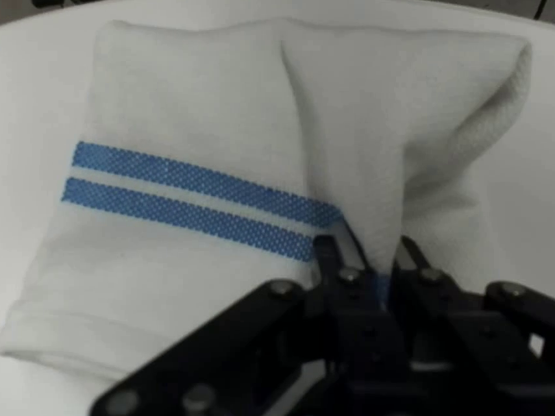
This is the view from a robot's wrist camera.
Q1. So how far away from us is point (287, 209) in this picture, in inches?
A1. 6.8in

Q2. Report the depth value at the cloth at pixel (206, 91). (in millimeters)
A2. 178mm

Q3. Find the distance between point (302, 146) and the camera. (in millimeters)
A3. 172mm

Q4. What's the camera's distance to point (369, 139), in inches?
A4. 5.9in

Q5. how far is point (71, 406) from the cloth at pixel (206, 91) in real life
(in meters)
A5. 0.152m

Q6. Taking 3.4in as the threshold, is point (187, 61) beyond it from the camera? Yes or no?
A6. yes

